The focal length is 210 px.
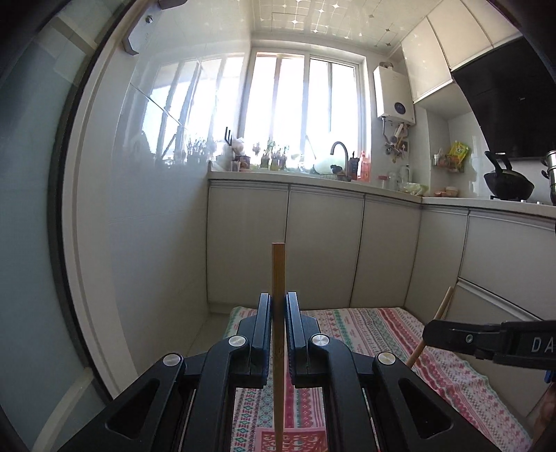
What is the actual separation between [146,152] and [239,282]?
32.18 inches

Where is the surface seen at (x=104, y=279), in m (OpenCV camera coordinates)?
(-0.210, 0.042, 0.192)

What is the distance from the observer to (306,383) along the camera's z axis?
6.6 cm

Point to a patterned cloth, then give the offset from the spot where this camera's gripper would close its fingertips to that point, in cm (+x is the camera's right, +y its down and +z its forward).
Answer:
(382, 333), offset (29.1, 21.9, 38.8)

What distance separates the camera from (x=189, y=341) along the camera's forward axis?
81.7 cm

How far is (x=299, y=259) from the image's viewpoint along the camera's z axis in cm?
109.1

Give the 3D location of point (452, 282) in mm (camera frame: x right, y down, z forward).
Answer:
(847, 188, 781)

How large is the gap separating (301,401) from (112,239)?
0.480 m

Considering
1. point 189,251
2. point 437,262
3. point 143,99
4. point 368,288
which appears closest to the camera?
point 143,99

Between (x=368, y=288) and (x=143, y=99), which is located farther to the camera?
(x=368, y=288)

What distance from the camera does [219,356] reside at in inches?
2.77

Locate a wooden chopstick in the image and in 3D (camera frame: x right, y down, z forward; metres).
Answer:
(278, 271), at (-0.001, 0.015, 0.120)

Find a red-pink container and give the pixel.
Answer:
(298, 441)

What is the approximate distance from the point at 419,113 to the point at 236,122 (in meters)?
1.531

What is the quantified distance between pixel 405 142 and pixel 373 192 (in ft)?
3.194

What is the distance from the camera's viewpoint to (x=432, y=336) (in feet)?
0.345

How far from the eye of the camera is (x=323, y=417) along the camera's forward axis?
10.29 inches

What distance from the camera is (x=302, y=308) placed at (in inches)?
45.01

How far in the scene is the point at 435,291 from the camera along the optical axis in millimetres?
905

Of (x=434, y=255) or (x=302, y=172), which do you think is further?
(x=302, y=172)
